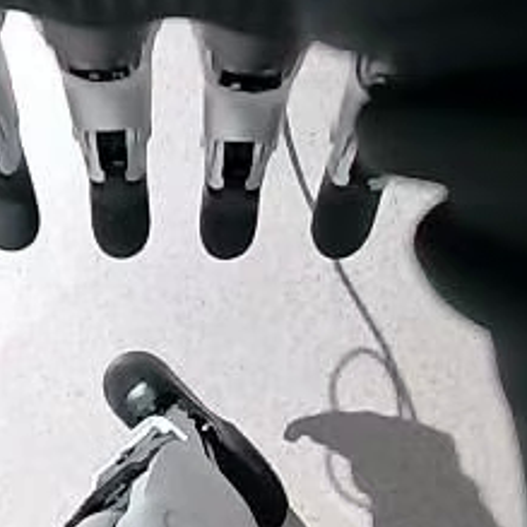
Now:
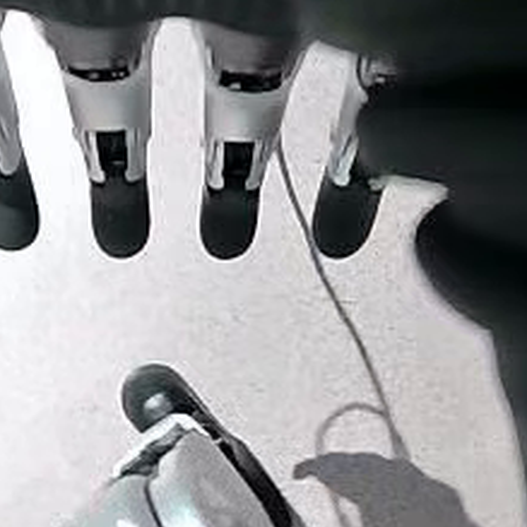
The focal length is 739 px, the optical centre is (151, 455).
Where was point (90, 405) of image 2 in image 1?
[75, 390]
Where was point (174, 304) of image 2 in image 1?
[157, 286]
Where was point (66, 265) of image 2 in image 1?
[44, 247]
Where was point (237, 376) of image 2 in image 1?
[222, 360]
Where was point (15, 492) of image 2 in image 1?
out of view
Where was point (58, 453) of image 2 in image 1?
[40, 441]
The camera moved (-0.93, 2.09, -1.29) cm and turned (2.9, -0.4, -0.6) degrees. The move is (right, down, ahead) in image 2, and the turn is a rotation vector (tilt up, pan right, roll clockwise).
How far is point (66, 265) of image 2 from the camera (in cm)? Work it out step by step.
In image 1: (44, 247)
Lens distortion: small
Without the rotation = (44, 247) rotated by (-2.9, 0.4, 0.6) degrees = (53, 286)
Disparity in y = 286 - 265 = 21 px
Pixels from centre = 286 - 455 = -169 px
Depth = (focal length · move down - pixels from centre · move ahead) / disparity = (739 · 2.09 - (-169) · (-1.29)) / 21 = (1544.51 - 218.01) / 21 = 1326.5 / 21 = 63.2 cm
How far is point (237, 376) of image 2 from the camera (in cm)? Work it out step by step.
In image 1: (222, 360)
Lens distortion: small
Without the rotation = (222, 360) rotated by (-2.9, 0.4, 0.6) degrees = (228, 399)
Disparity in y = 399 - 376 = 23 px
Pixels from centre = 399 - 455 = -56 px
Depth = (focal length · move down - pixels from centre · move ahead) / disparity = (739 · 2.09 - (-56) · (-1.29)) / 23 = (1544.51 - 72.24) / 23 = 1472.27 / 23 = 64.0 cm
